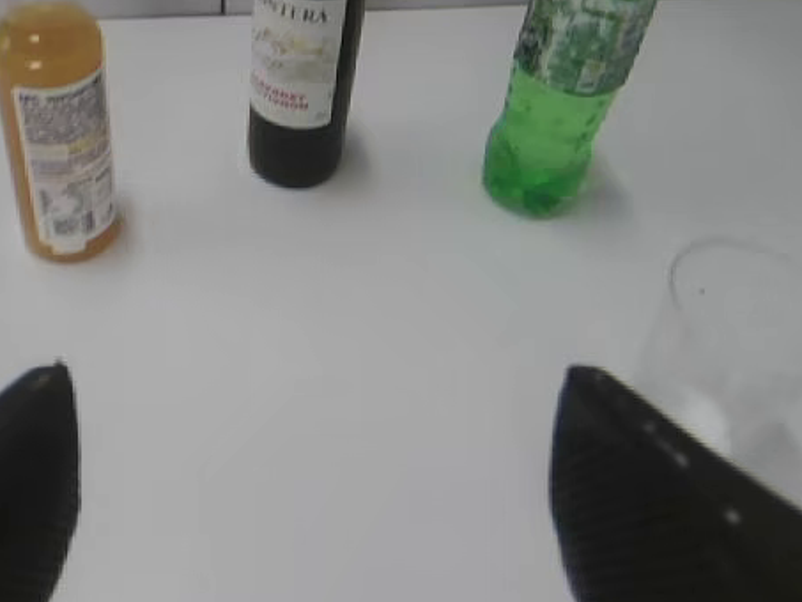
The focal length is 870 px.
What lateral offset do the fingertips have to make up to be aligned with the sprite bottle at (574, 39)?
13.1 centimetres right, roughly.
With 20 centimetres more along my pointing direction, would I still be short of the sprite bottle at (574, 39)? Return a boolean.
True
